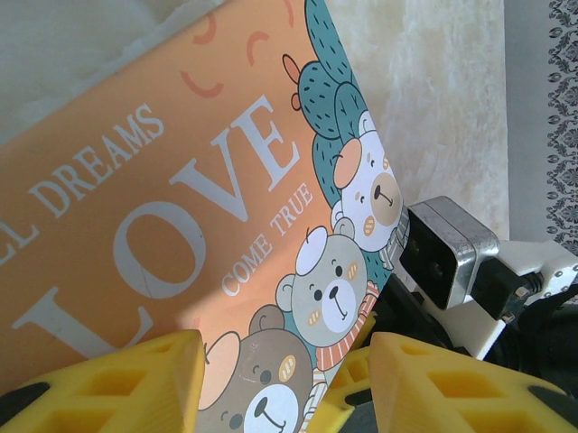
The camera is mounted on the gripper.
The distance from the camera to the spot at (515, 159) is 572 millimetres.
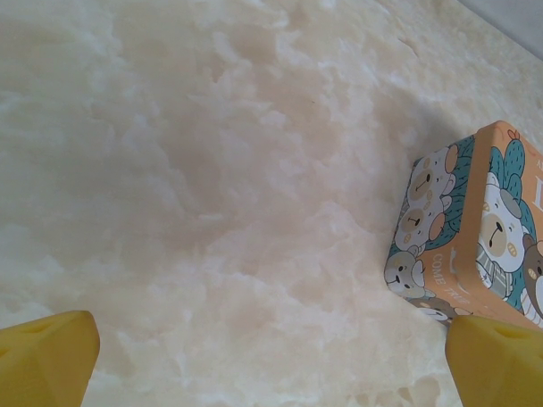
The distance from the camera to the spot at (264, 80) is 252 millimetres.
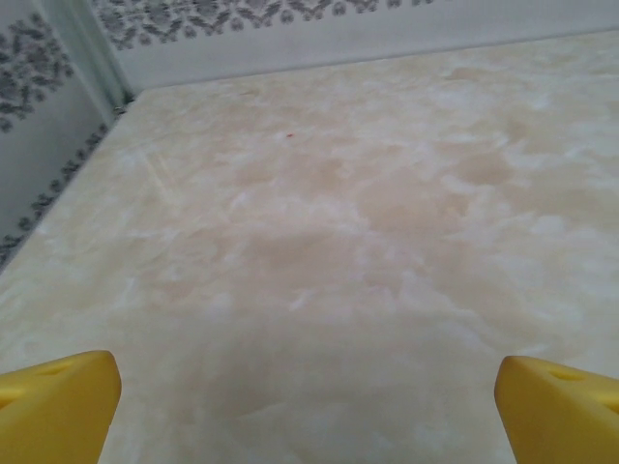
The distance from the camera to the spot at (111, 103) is 496 millimetres.
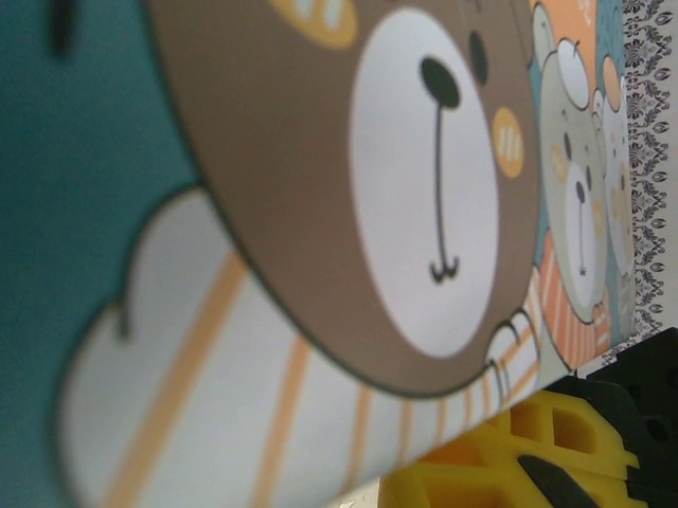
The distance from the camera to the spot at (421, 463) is 62 millimetres.
